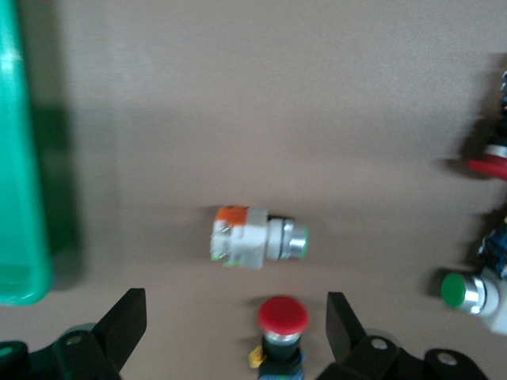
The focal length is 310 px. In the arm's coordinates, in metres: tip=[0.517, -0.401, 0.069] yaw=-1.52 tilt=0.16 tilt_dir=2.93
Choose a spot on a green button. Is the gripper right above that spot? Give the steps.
Green button: at (453, 290)
Where the gripper would land: (246, 250)
Gap right in the picture ≈ 0.152 m
Gap up in the picture ≈ -0.027 m
Picture right, in the arm's axes = (cos(yaw), sin(yaw)) = (cos(-1.52), sin(-1.52)) = (0.051, -0.999)
Picture up, in the arm's axes = (-sin(yaw), cos(yaw)) = (0.999, 0.051)
Move = gap right × picture right + gap up × picture up = 0.152 × (0.051, -0.999) + (-0.027) × (0.999, 0.051) = (-0.019, -0.153) m
Target = tip + move = (0.517, -0.401) + (-0.019, -0.153) = (0.498, -0.554) m
Length of the move = √((-0.019)² + (-0.153)²) = 0.154 m
Lined up (within 0.02 m)? 0.154 ≥ 0.02, so no
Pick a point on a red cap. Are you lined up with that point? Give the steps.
Red cap: at (282, 316)
Where the gripper would land: (246, 250)
Gap right in the picture ≈ 0.026 m
Gap up in the picture ≈ -0.043 m
Picture right, in the arm's axes = (cos(yaw), sin(yaw)) = (cos(-1.52), sin(-1.52)) = (0.051, -0.999)
Picture up, in the arm's axes = (-sin(yaw), cos(yaw)) = (0.999, 0.051)
Move = gap right × picture right + gap up × picture up = 0.026 × (0.051, -0.999) + (-0.043) × (0.999, 0.051) = (-0.042, -0.028) m
Target = tip + move = (0.517, -0.401) + (-0.042, -0.028) = (0.475, -0.429) m
Length of the move = √((-0.042)² + (-0.028)²) = 0.050 m
Lined up (within 0.02 m)? 0.050 ≥ 0.02, so no
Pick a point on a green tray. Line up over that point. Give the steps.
Green tray: at (24, 193)
Where the gripper would land: (246, 250)
Gap right in the picture ≈ -0.144 m
Gap up in the picture ≈ 0.055 m
Picture right, in the arm's axes = (cos(yaw), sin(yaw)) = (cos(-1.52), sin(-1.52)) = (0.051, -0.999)
Picture up, in the arm's axes = (-sin(yaw), cos(yaw)) = (0.999, 0.051)
Move = gap right × picture right + gap up × picture up = -0.144 × (0.051, -0.999) + 0.055 × (0.999, 0.051) = (0.048, 0.147) m
Target = tip + move = (0.517, -0.401) + (0.048, 0.147) = (0.565, -0.254) m
Length of the move = √(0.048² + 0.147²) = 0.155 m
Lined up before the move (within 0.02 m)? 0.155 ≥ 0.02, so no
